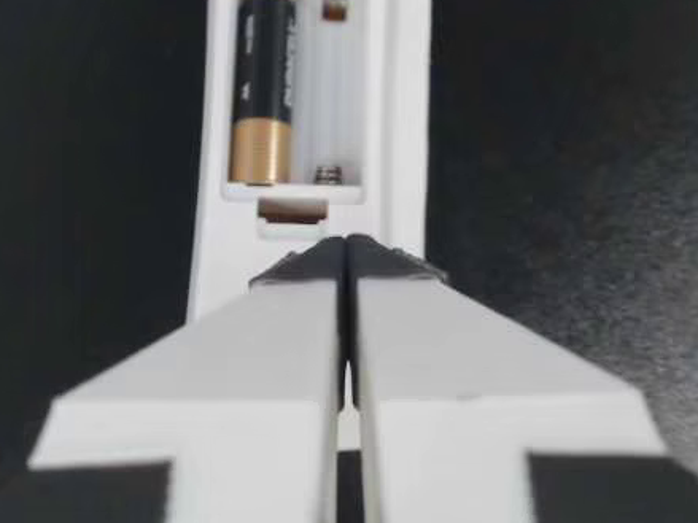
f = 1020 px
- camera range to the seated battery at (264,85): 23.1 centimetres
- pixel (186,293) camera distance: 24.9 centimetres
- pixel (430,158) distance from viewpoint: 25.8 centimetres
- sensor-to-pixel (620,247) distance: 25.3 centimetres
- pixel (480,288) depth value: 25.1 centimetres
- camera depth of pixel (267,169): 22.9 centimetres
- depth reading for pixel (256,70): 23.1 centimetres
